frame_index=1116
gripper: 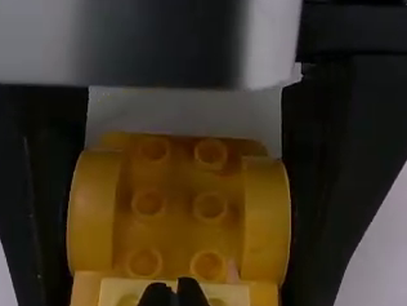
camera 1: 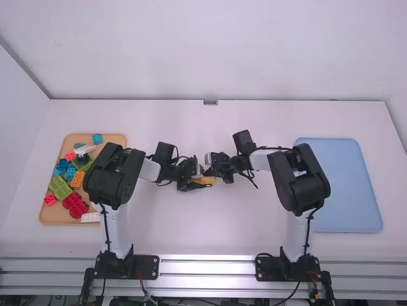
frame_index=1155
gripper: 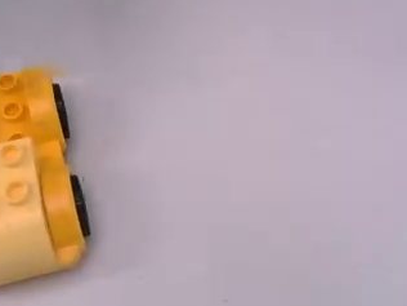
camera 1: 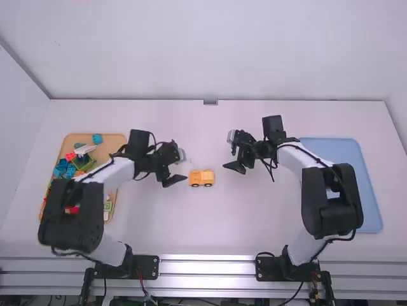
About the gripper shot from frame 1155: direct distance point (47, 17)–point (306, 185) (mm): 165
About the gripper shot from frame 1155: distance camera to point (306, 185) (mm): 243
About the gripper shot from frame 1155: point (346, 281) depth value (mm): 225
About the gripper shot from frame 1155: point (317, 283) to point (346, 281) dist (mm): 13
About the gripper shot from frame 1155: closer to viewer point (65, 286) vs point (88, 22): point (65, 286)
